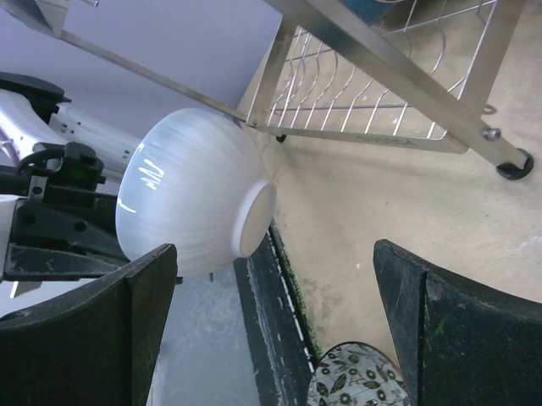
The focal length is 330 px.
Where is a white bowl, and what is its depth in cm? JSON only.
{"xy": [196, 192], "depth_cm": 18.9}
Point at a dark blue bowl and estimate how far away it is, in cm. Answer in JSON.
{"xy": [367, 13], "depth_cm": 35.5}
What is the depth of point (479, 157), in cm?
27.7
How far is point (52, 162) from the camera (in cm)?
35.3
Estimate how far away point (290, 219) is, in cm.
49.5
